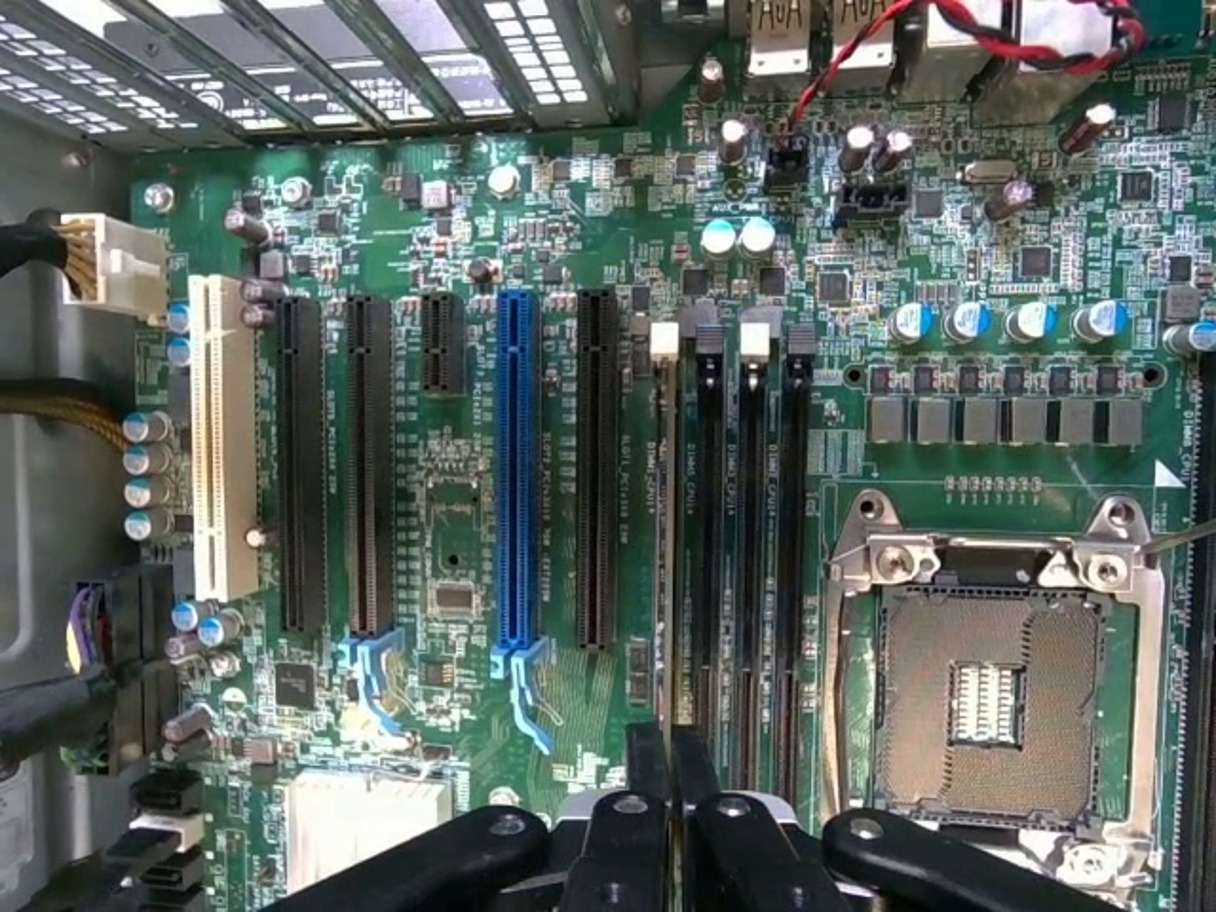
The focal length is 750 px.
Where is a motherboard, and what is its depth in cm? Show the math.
Position in the image: (724, 426)
Edge pixels: (141, 477), (1196, 477)
Apparent size = 1196 - 141 = 1055 px
Actual size ≈ 27.1 cm
Depth = focal length * actual size / apparent size = 750 * 27.1 / 1055 = 19.3 cm
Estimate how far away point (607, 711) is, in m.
0.198
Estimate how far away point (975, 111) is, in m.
0.174
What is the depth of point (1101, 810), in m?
0.178
